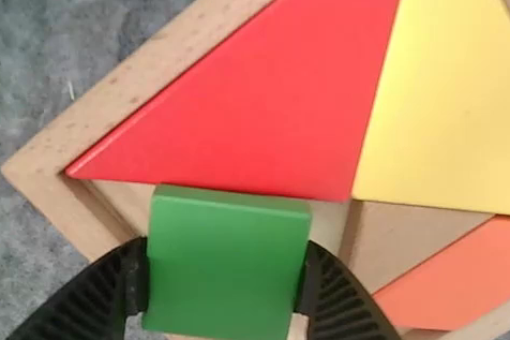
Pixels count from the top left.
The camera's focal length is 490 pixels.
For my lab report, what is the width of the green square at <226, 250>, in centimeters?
Looks like 4 cm.
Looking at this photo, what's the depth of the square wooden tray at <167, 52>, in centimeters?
I'd estimate 12 cm.
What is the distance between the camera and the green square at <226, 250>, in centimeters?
The camera is 11 cm from the green square at <226, 250>.
